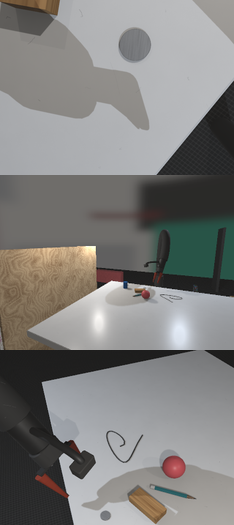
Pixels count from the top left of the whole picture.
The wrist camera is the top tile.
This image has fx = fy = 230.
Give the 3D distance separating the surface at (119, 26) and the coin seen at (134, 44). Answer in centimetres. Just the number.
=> 1.8
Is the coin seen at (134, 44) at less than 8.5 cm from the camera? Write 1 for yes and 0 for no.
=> 0
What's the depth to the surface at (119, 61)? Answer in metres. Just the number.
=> 0.171
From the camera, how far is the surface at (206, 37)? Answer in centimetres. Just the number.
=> 15.9
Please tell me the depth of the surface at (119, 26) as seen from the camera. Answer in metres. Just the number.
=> 0.169
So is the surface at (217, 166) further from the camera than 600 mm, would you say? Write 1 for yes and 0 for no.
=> 1
